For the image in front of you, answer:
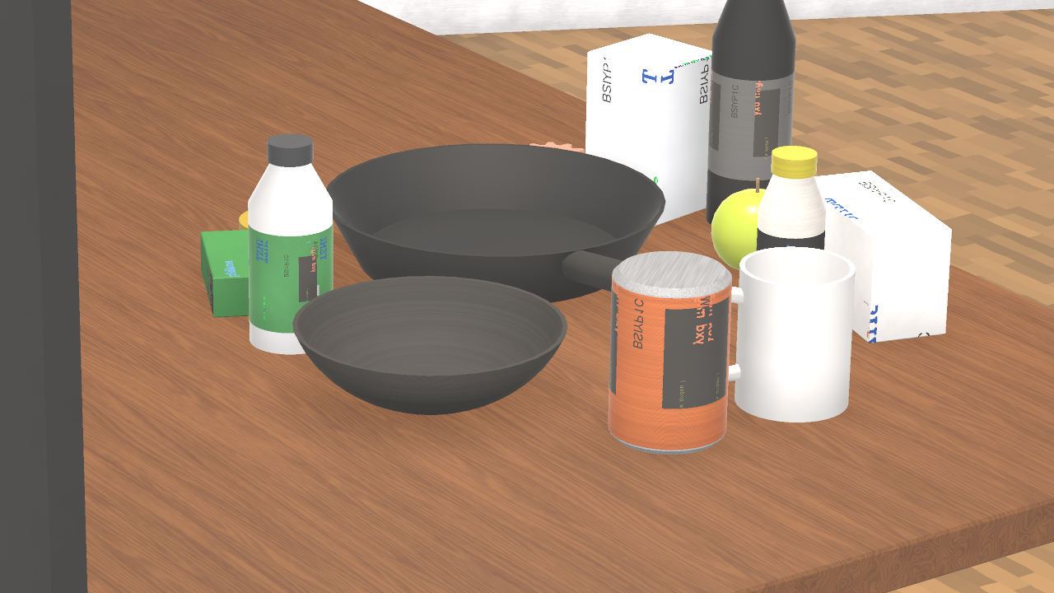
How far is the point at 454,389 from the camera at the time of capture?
7.519 feet

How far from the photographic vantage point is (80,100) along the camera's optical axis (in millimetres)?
2933

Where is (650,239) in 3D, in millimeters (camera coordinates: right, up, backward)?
(88, 41, -2652)

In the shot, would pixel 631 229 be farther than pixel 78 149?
No

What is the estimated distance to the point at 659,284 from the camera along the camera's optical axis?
7.392ft

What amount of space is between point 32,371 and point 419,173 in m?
0.924

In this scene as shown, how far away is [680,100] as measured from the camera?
2.661 m

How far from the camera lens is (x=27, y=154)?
174.4cm

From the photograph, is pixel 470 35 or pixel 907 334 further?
pixel 470 35

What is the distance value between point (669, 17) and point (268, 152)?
3225 mm

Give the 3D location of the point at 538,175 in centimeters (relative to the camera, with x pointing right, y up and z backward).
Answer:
(0.8, 8.8, -269.6)

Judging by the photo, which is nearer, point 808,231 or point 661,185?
point 808,231

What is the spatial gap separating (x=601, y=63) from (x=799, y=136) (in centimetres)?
245.2

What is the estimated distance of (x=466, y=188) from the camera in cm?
269.6

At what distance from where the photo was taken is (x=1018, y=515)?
2219 millimetres

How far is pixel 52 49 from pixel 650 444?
2.186 ft

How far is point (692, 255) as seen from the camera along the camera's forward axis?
7.552 ft
